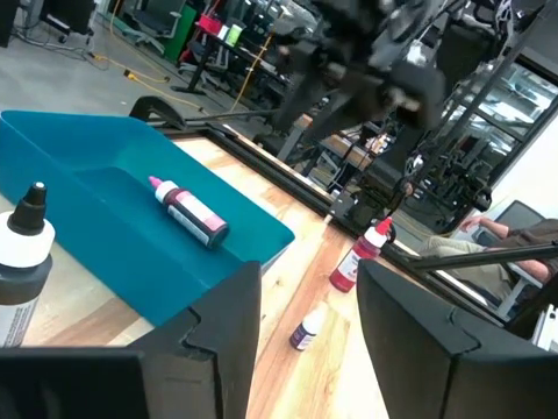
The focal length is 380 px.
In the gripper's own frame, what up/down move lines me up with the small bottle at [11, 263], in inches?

1.0 down

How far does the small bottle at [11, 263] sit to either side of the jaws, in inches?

5.3 left

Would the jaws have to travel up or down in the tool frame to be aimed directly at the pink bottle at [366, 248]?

down

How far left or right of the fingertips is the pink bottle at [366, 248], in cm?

11.0 right

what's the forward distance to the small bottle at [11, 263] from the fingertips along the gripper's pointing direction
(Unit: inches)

2.3

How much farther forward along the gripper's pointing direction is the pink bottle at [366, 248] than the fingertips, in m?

0.375

